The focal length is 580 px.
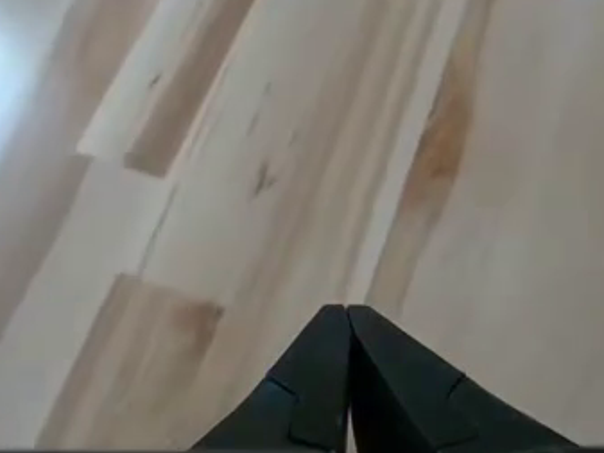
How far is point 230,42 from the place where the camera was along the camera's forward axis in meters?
0.24

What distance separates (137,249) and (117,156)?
43mm

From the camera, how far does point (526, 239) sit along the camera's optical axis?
0.19m

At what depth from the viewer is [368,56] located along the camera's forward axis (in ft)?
0.76

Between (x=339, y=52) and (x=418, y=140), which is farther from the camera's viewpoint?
(x=339, y=52)

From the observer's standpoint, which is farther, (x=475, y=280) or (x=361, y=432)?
(x=475, y=280)

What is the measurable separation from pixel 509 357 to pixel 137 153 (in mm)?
156

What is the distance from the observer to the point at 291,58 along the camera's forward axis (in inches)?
9.30

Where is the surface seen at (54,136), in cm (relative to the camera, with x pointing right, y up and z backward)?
(-10.3, 3.7, -24.1)

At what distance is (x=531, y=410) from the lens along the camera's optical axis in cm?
16.9

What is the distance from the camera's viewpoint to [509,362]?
0.575 ft

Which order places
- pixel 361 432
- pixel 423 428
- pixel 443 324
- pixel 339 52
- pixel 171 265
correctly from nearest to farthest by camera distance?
pixel 423 428, pixel 361 432, pixel 443 324, pixel 171 265, pixel 339 52

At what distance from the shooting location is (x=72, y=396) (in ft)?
0.64

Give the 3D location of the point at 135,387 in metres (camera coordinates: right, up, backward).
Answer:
(-0.056, -0.054, -0.192)

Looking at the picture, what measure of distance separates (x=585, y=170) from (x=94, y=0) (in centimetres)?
22.4

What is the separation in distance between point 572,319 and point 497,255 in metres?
0.03

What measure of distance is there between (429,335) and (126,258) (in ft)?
0.36

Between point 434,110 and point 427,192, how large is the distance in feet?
0.11

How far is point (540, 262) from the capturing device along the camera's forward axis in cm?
18.6

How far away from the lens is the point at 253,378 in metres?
0.19

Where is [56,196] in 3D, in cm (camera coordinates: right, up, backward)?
(-9.7, 1.2, -22.9)

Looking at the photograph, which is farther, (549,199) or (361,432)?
(549,199)

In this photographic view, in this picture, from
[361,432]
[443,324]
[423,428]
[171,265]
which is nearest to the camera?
[423,428]
